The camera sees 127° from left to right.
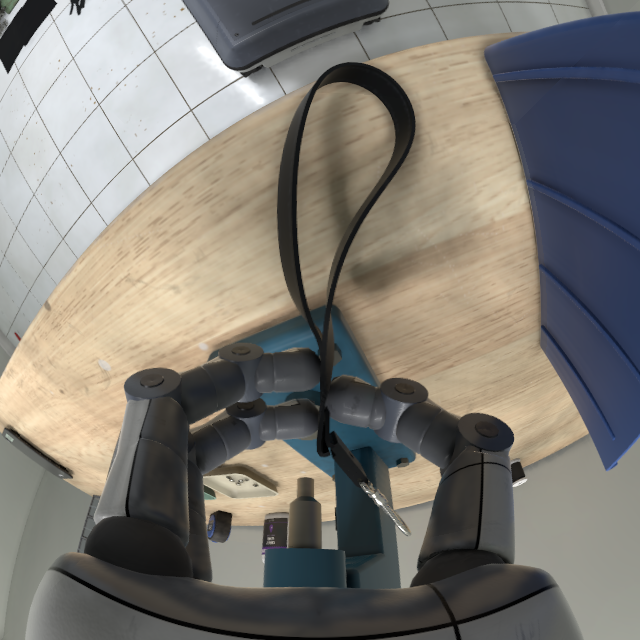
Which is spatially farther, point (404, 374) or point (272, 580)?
point (404, 374)

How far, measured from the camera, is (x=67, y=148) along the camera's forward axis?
0.722 meters

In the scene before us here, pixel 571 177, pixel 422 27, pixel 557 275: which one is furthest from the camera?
pixel 422 27

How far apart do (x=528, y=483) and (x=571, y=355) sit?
17.40 inches

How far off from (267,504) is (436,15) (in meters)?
1.423

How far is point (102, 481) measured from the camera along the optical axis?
0.466 metres

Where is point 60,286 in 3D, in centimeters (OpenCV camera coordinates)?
(-19.9, -2.6, 15.8)

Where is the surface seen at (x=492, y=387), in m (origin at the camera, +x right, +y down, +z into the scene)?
(0.161, 0.063, 0.232)

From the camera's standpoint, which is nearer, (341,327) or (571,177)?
(571,177)

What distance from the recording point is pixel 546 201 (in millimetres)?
109

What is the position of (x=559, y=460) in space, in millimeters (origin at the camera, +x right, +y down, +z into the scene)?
(467, 274, 379)

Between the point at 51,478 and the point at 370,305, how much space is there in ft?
8.085

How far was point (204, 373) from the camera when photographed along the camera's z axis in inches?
3.19

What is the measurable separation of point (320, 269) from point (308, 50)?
952mm

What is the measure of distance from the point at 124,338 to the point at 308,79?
3.085ft

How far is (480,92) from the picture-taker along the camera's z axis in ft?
0.313

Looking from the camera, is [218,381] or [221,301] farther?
[221,301]

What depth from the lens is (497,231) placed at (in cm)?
14.2

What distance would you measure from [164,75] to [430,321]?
3.711ft

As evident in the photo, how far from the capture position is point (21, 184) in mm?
754

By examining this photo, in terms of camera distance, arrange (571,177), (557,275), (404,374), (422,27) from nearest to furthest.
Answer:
1. (571,177)
2. (557,275)
3. (404,374)
4. (422,27)

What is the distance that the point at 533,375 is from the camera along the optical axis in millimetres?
226

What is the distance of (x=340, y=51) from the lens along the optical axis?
2.084 feet
